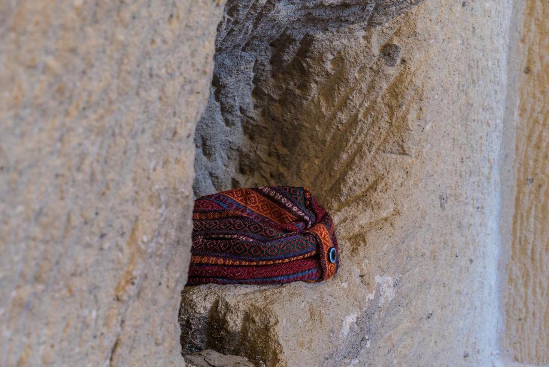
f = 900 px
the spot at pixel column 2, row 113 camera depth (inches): 38.6
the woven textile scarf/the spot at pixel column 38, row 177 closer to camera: spot at pixel column 38, row 177
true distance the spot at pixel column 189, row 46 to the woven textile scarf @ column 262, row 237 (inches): 20.7
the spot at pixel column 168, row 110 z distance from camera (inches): 44.9
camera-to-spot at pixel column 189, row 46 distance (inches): 45.0
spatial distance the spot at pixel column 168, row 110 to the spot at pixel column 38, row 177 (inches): 7.9
